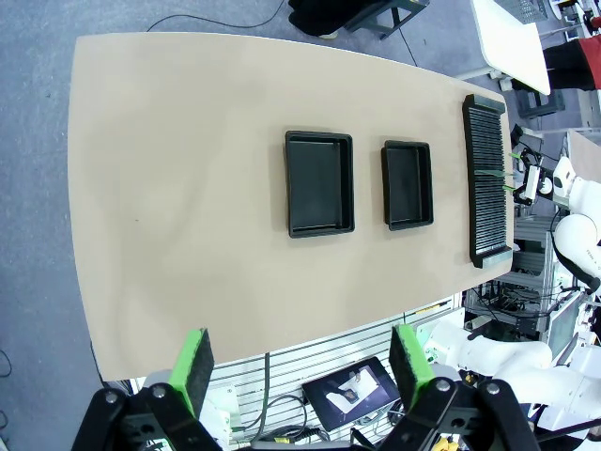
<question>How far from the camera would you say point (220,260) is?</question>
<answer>roughly 56.4 centimetres</answer>
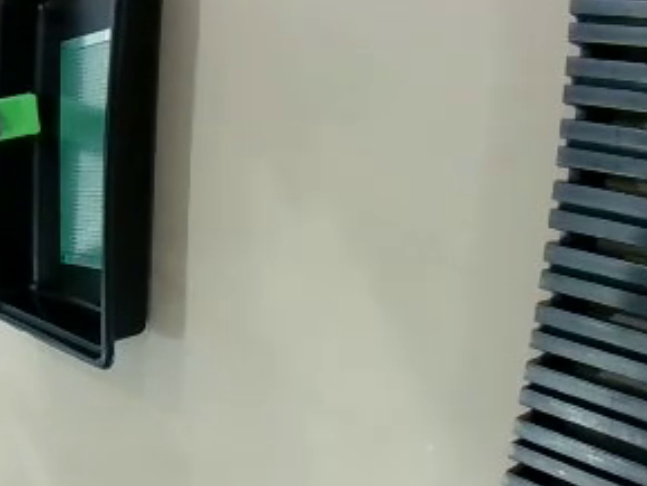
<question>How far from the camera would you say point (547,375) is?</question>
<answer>roughly 20.3 centimetres</answer>
